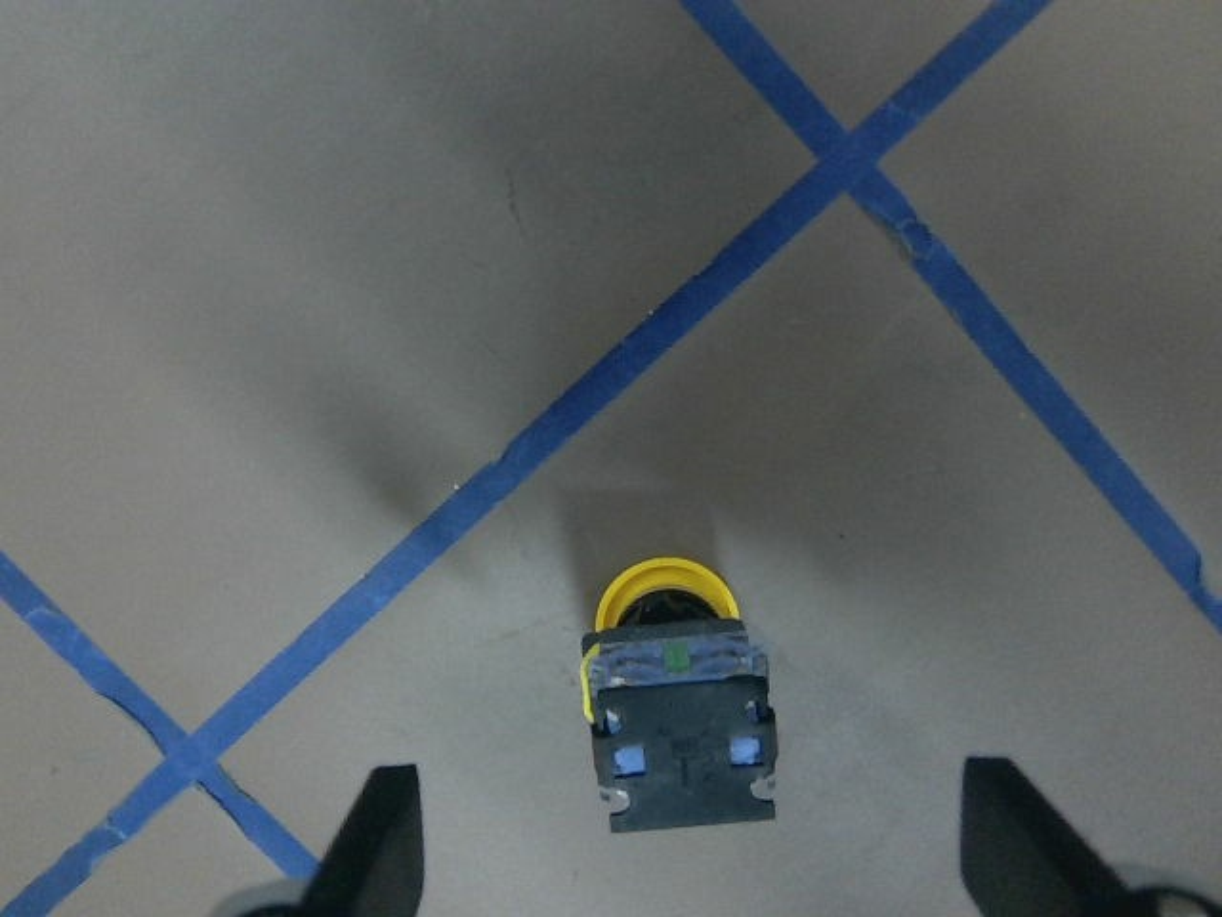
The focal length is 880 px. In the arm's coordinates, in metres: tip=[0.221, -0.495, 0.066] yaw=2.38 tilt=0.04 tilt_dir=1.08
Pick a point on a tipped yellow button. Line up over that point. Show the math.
Tipped yellow button: at (673, 698)
Where the gripper would land: (679, 749)
Error right in the picture ~ 0.000 m
Error up in the picture ~ 0.011 m
Picture right, in the arm's axes = (cos(yaw), sin(yaw)) = (cos(2.38), sin(2.38)) = (-0.724, 0.690)
Picture up, in the arm's axes = (-sin(yaw), cos(yaw)) = (-0.690, -0.724)
Move = error right * picture right + error up * picture up = 0.000 * (-0.724, 0.690) + 0.011 * (-0.690, -0.724) = (-0.008, -0.008) m
Goal = tip + move = (0.221, -0.495) + (-0.008, -0.008) = (0.213, -0.503) m
Length of the move = sqrt((-0.008)**2 + (-0.008)**2) = 0.011 m
Lined up already (within 0.02 m)? 0.011 < 0.02, so yes
